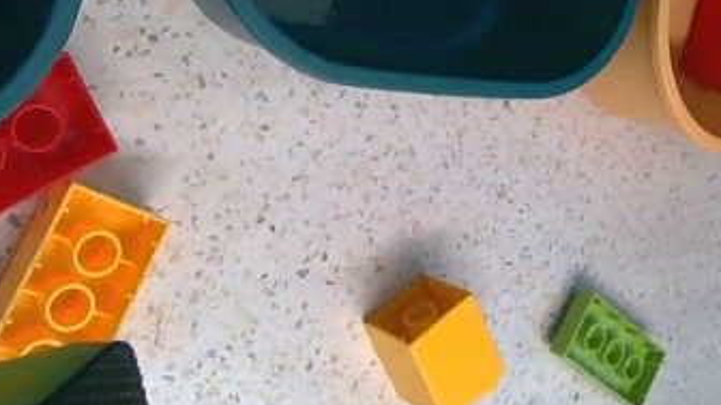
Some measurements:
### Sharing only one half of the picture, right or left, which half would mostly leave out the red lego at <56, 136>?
right

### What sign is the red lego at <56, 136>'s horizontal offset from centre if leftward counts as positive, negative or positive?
positive

